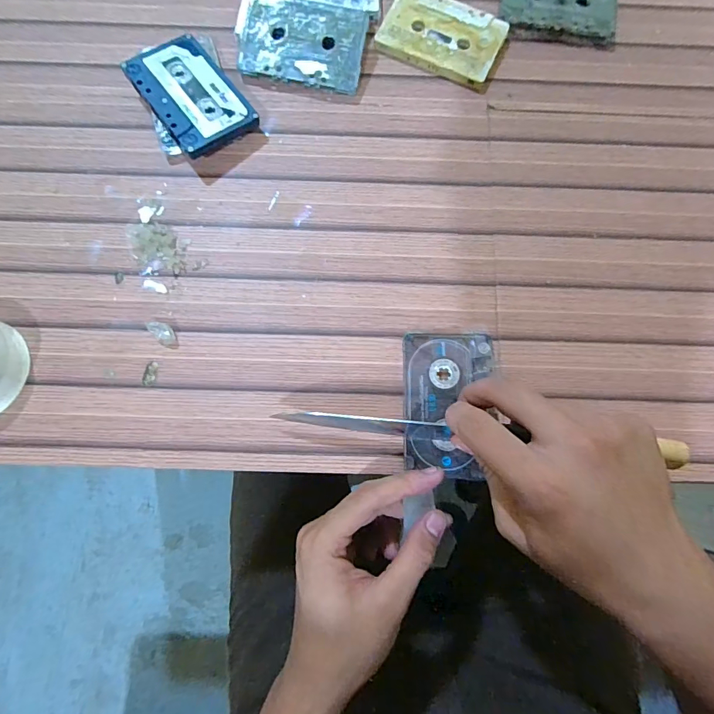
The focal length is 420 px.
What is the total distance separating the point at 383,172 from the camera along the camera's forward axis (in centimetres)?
34.0

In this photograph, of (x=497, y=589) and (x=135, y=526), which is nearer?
(x=497, y=589)

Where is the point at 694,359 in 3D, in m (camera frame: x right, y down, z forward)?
(0.248, 0.002, 0.311)

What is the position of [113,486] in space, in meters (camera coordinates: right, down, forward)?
(-0.575, 0.306, 0.996)

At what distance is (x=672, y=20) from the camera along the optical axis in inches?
14.73

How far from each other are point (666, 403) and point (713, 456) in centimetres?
4.6

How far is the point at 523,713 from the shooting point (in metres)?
0.358

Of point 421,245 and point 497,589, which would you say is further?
point 497,589

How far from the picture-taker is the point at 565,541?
20.0 centimetres

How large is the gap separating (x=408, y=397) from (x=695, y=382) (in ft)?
0.687

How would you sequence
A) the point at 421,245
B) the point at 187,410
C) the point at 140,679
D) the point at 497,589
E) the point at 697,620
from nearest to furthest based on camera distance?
the point at 697,620, the point at 187,410, the point at 421,245, the point at 497,589, the point at 140,679

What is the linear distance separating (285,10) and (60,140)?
0.214 metres

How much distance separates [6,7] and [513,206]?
1.532 feet

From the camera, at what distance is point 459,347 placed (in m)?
0.302

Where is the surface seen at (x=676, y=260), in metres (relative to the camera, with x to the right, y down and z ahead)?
(0.250, -0.075, 0.330)

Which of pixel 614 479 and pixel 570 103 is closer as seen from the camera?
pixel 614 479

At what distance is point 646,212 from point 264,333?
318 mm

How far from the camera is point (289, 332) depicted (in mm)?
311

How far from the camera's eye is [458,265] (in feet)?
1.064

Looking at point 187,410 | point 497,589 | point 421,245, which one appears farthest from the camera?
point 497,589

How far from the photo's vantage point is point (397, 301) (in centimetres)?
31.7

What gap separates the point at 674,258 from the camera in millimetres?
330

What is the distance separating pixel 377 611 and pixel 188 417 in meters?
0.175
